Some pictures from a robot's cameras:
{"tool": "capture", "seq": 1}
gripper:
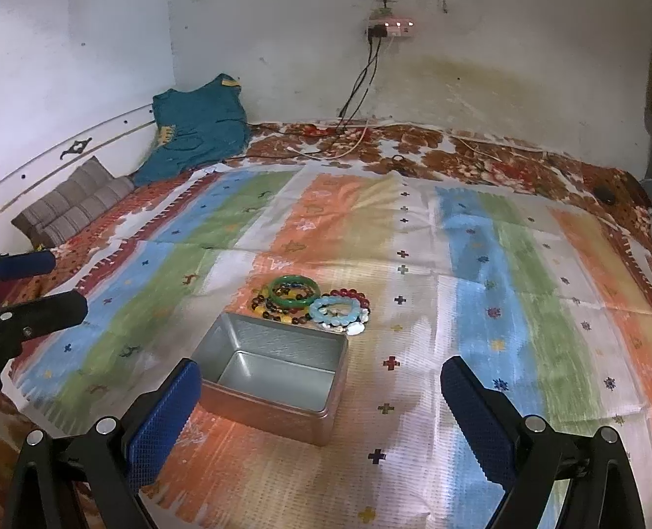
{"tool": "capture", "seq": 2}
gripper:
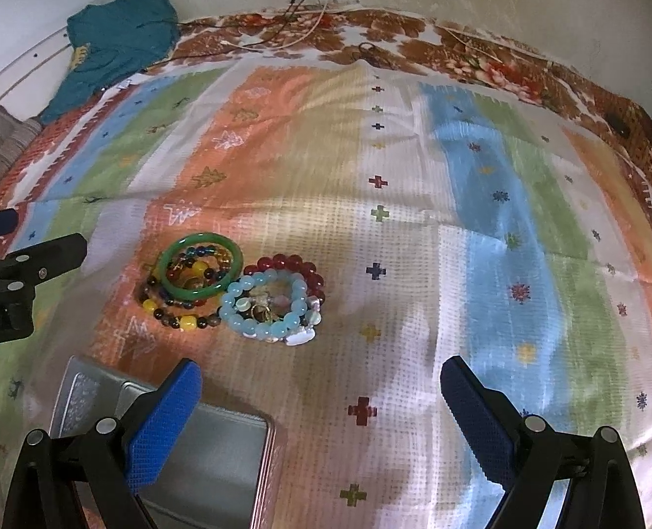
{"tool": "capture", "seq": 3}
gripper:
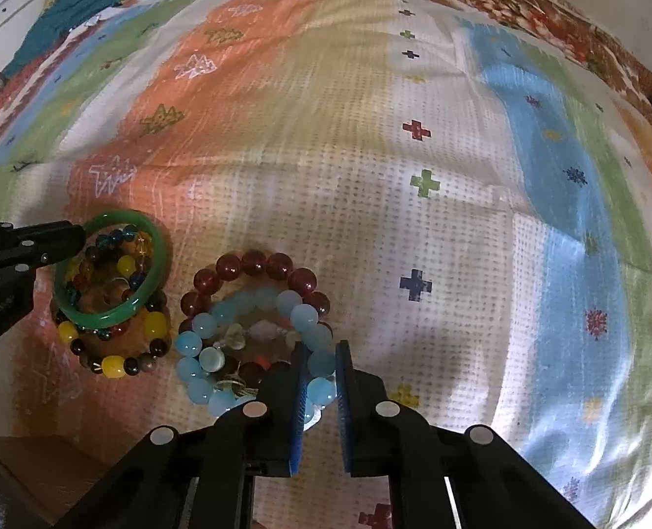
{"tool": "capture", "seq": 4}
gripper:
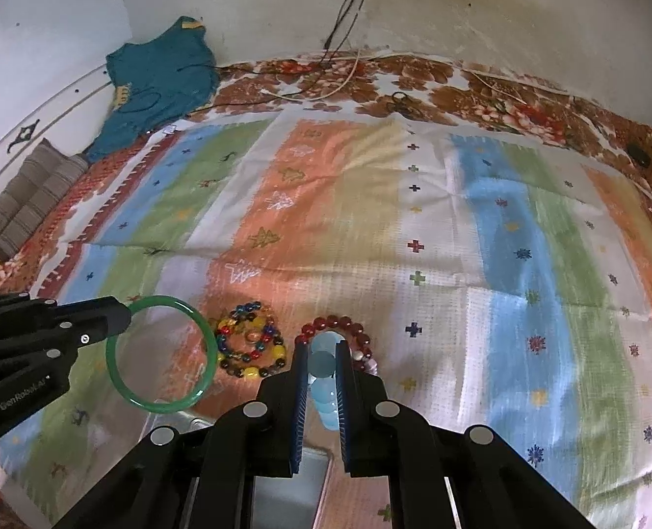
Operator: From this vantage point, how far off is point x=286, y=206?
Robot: 413 mm.
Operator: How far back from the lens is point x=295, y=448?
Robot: 68 mm.
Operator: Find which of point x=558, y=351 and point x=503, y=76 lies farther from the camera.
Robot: Point x=503, y=76.
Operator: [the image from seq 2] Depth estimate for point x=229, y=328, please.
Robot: 223 mm.
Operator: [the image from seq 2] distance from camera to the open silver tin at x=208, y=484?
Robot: 148 mm.
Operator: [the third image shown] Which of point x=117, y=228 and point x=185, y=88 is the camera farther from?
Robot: Point x=185, y=88.
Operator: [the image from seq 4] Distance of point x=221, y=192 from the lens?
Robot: 446 mm.
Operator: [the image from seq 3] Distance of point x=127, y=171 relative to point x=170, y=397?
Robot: 135 mm.
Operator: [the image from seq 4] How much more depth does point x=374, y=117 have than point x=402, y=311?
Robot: 289 mm.
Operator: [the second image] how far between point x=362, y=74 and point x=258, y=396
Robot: 511 mm.
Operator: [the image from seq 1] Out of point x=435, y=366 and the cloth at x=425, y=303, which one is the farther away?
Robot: The cloth at x=425, y=303.
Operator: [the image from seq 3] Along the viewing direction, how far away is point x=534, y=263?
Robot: 145 mm.
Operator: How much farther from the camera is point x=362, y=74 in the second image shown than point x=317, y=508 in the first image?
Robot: 259 mm.
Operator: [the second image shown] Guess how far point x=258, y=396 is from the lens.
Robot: 194 mm.
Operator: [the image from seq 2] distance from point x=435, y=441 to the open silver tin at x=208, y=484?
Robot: 158 mm.
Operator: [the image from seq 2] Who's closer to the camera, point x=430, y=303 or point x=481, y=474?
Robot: Point x=481, y=474.
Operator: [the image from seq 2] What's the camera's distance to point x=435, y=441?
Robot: 173 mm.
